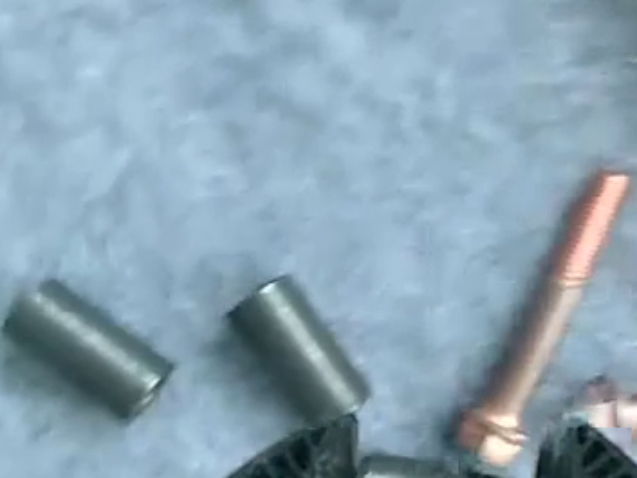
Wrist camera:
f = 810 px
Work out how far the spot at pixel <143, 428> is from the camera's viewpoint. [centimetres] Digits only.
20.1

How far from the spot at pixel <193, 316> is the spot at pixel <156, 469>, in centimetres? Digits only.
3.8

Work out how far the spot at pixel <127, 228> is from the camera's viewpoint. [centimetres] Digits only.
20.3

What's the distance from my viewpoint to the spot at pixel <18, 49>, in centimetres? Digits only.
20.6

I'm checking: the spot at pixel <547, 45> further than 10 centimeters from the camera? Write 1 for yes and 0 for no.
1

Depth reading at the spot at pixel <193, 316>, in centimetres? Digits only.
20.1

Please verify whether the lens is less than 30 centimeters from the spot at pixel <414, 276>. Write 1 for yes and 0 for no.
1

